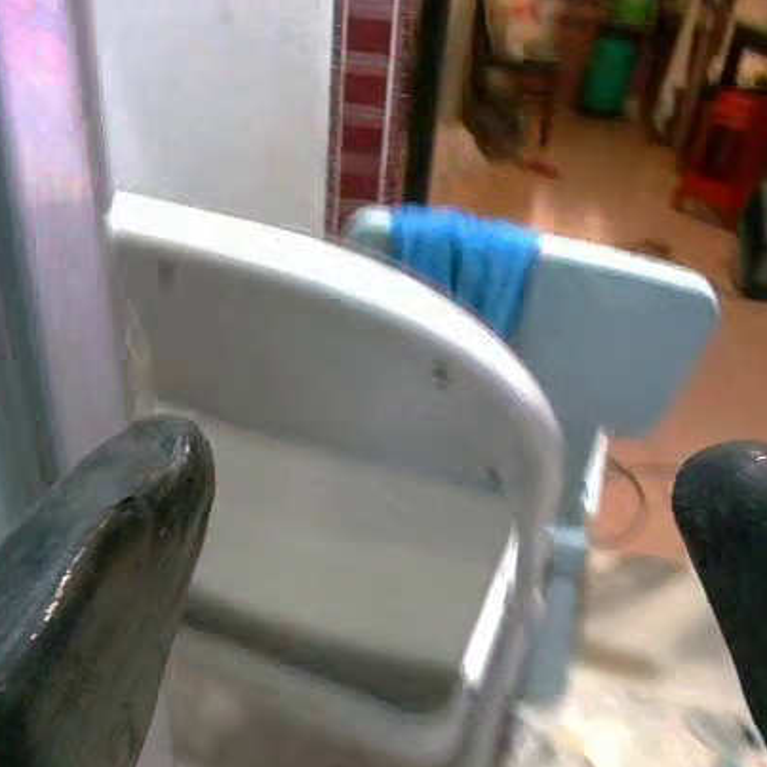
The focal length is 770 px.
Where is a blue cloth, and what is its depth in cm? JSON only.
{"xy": [457, 261], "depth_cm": 69.4}
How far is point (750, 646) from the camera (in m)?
0.09
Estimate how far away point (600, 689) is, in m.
1.06
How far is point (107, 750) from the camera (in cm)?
7.1
